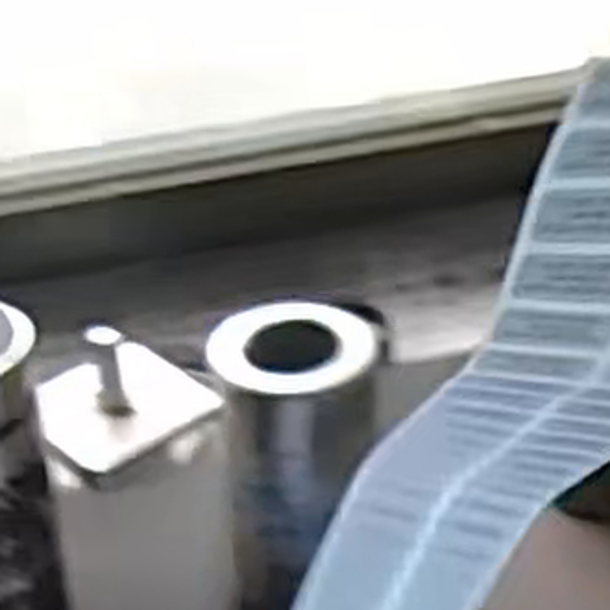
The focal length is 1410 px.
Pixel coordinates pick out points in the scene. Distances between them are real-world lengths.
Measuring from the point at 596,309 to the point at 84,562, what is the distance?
0.392 m

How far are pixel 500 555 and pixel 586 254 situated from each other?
0.159 metres

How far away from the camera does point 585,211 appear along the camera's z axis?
21.4 cm

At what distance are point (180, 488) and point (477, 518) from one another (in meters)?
0.269

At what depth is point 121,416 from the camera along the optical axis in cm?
58.5

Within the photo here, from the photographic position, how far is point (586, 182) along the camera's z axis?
0.209 m

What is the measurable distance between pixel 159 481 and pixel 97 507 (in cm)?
3.1

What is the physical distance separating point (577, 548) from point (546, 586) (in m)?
0.032

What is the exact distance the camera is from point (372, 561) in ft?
1.208

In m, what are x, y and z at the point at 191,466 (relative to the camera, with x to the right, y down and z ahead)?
(-0.048, 0.068, 0.601)

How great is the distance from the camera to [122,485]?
1.911 ft

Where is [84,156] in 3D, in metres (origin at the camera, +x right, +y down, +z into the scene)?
(-0.120, -0.081, 0.761)

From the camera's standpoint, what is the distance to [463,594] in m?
0.382

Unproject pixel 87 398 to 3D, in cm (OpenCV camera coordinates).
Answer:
(-9.0, 3.8, 58.5)

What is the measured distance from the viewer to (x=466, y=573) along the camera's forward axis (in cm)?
37.3

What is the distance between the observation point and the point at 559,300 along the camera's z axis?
22.5 cm

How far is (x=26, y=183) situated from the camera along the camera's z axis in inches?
29.50
